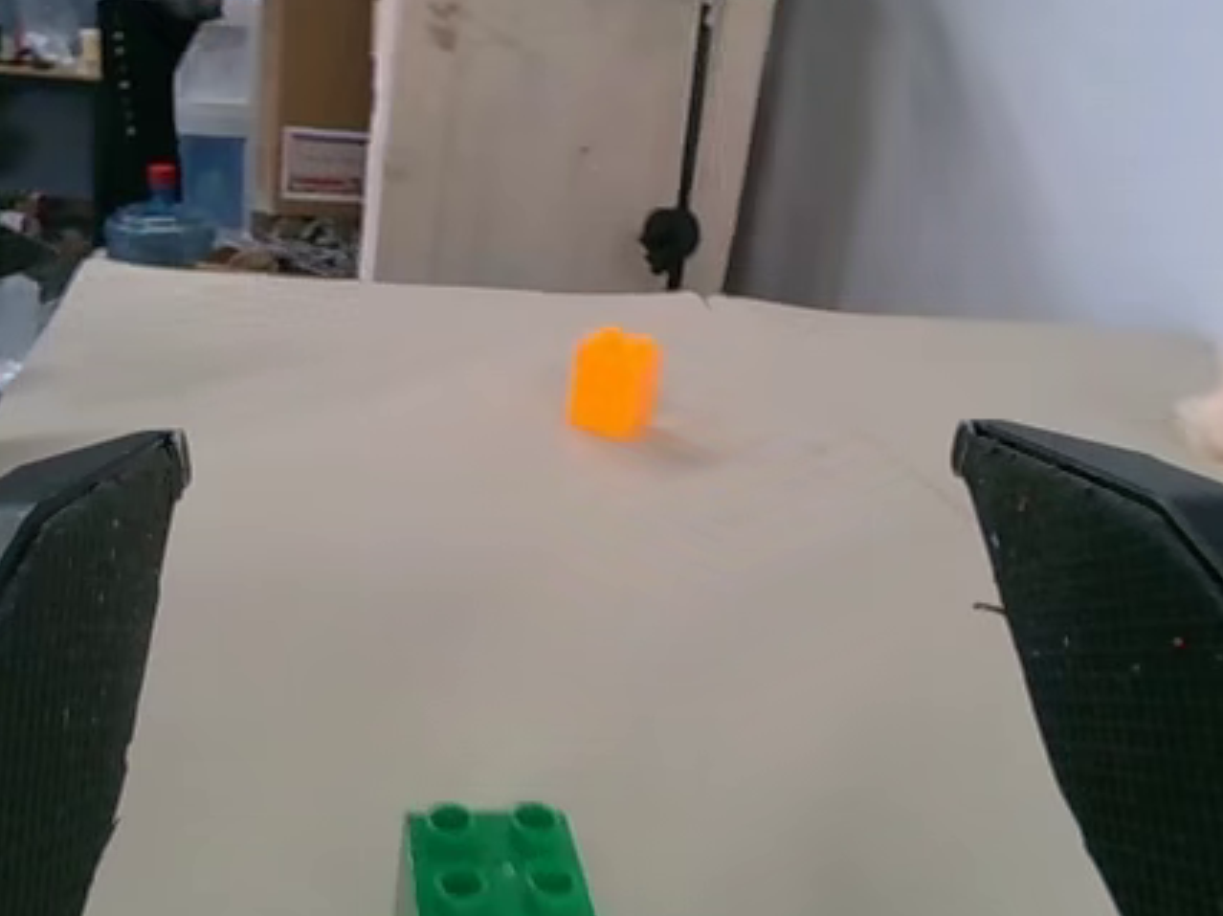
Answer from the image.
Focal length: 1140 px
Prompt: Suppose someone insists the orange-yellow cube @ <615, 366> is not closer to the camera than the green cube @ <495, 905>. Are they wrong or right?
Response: right

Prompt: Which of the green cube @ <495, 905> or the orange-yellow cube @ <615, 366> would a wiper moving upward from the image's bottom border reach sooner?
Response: the green cube

